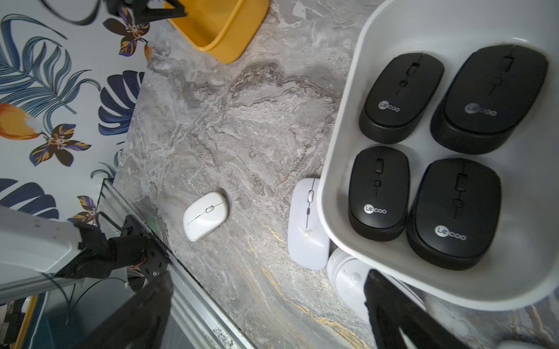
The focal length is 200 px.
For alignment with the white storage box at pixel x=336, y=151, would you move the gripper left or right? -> right
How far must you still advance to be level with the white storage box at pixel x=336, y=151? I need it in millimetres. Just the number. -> 131
